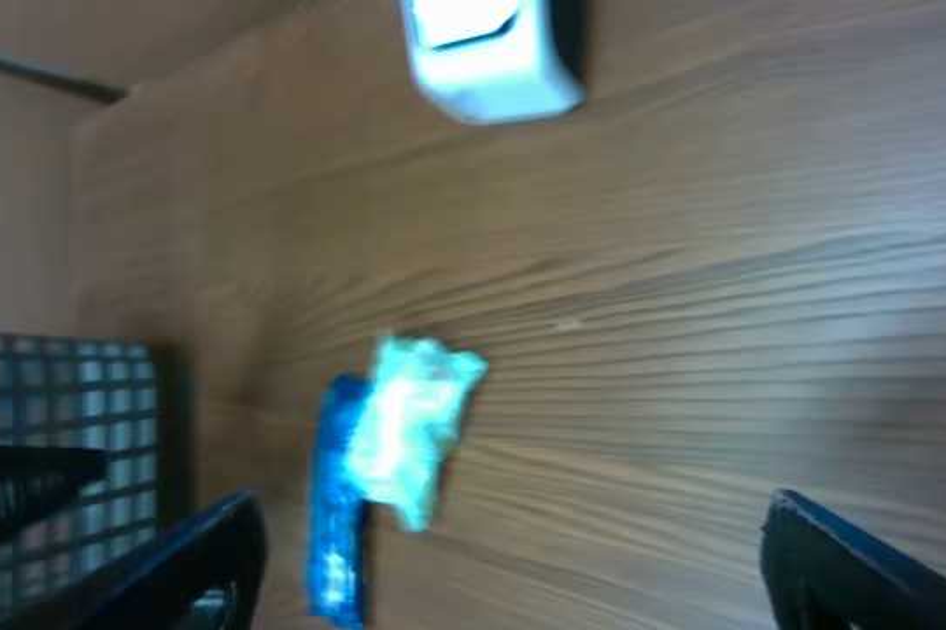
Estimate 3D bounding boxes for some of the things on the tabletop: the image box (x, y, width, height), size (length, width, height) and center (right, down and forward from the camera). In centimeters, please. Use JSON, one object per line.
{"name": "light blue plastic wrapper", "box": [345, 338, 142, 194], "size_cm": [12.8, 7.4, 4.2], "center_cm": [-4.3, 7.7, 40.1]}

